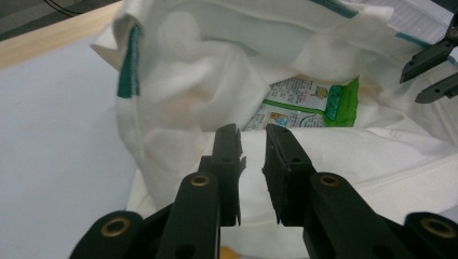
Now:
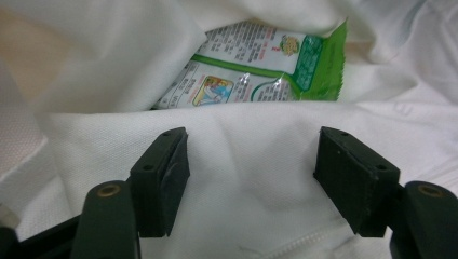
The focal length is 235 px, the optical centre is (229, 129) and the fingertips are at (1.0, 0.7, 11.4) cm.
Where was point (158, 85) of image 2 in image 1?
[245, 118]
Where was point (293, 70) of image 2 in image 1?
[324, 108]
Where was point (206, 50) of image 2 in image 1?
[269, 95]
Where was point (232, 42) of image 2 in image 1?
[285, 91]
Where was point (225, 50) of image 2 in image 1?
[280, 95]
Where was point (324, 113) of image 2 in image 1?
[345, 135]
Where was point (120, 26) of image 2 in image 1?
[223, 84]
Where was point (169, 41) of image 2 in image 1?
[250, 92]
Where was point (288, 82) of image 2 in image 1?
[322, 116]
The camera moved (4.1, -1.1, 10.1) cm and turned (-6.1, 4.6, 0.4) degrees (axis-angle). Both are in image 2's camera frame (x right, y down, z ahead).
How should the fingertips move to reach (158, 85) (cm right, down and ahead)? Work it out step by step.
Same point in image 1: (245, 118)
Lens distortion: small
With the camera's turn undone = (245, 118) rotated by (6.1, -4.6, -0.4) degrees = (226, 93)
Shift in x = 226 - 158 = 68 px
Pixels from centre = 226 - 229 = -3 px
Depth = (focal length * move right - pixels from centre * move ahead) / shift = (235 * 4.1 - (-3) * 10.1) / 68 = (963.5 - (-30.3)) / 68 = 993.8 / 68 = 14.6 cm
Right of the camera = (x - centre x) * depth / focal length = (158 - 229) * 14.6 / 235 = -4.4 cm
Down from the camera = (y - centre y) * depth / focal length = (85 - 129) * 14.6 / 235 = -2.7 cm
From the fingertips = (right, down, depth) - fingertips = (-4.4, -2.7, 14.6) - (1.0, 0.7, 11.4) = (-5.4, -3.4, 3.2) cm
Would closing now pinch that exact spot? no
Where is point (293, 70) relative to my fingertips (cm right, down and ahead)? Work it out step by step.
Same point in image 1: (324, 108)
Lens distortion: small
With the camera's turn undone = (324, 108) rotated by (6.1, -4.6, -0.4) degrees = (304, 83)
Shift in y = 83 - 70 = 13 px
Pixels from centre = 83 - 129 = -46 px
Depth = (focal length * move down - pixels from centre * move ahead) / shift = (235 * (-1.1) - (-46) * 10.1) / 13 = (-258.5 - (-464.6)) / 13 = 206.1 / 13 = 15.9 cm
Right of the camera = (x - centre x) * depth / focal length = (293 - 229) * 15.9 / 235 = 4.3 cm
Down from the camera = (y - centre y) * depth / focal length = (70 - 129) * 15.9 / 235 = -4.0 cm
From the fingertips = (right, down, depth) - fingertips = (4.3, -4.0, 15.9) - (1.0, 0.7, 11.4) = (3.3, -4.7, 4.5) cm
Would closing now pinch that exact spot? no
